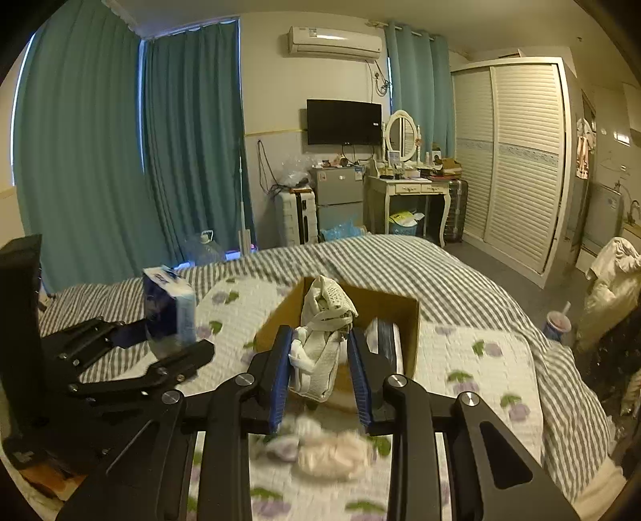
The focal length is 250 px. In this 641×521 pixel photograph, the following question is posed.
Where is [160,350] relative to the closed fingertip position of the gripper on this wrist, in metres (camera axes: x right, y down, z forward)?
(-0.124, 0.026, 0.025)

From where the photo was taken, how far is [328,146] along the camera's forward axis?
204.2 centimetres

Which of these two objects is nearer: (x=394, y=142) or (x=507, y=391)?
(x=507, y=391)

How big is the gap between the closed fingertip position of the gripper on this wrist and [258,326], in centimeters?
38.8

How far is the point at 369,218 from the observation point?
2.20 meters

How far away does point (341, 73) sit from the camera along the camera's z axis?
176.5 centimetres

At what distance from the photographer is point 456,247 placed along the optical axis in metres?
2.29

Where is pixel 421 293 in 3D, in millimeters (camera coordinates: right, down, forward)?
(245, 58, 558)

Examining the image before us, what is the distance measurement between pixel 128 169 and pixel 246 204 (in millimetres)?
1113

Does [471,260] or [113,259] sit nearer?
[113,259]

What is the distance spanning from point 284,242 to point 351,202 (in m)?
0.64

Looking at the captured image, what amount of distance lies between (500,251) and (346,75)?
2262 mm

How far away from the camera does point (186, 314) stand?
0.450 ft

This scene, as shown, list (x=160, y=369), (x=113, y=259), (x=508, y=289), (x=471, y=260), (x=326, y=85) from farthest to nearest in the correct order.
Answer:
(x=471, y=260) > (x=326, y=85) > (x=508, y=289) > (x=113, y=259) > (x=160, y=369)

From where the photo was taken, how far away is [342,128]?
6.430 feet

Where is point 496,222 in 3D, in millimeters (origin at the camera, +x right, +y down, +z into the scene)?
(1759, -462, 1976)

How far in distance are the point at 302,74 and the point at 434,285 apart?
7.063ft

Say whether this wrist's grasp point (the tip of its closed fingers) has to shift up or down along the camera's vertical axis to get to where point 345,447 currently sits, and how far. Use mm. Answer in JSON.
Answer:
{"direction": "down", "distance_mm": 185}

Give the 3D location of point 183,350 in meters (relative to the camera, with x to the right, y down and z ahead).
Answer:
(-0.088, 0.052, 0.135)

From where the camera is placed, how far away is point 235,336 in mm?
455

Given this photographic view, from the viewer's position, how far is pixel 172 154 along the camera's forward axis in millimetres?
1729

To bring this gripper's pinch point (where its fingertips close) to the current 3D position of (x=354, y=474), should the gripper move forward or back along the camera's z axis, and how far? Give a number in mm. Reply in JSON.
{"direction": "forward", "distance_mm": 106}

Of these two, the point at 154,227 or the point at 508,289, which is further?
the point at 154,227

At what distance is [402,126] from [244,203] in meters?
1.72

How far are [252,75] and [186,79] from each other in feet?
1.97

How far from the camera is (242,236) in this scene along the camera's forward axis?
2.10 metres

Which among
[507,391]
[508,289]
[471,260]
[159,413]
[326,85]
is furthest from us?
[471,260]
